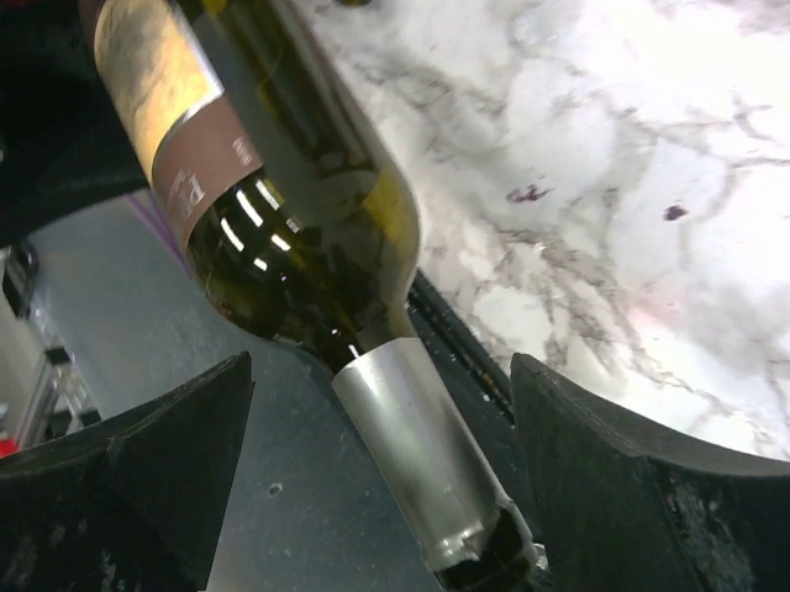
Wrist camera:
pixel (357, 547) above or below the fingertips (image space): Below
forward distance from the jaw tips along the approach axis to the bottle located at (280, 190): 24 millimeters
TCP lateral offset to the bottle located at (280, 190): Left: 25 millimeters
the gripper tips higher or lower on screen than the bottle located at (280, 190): Lower
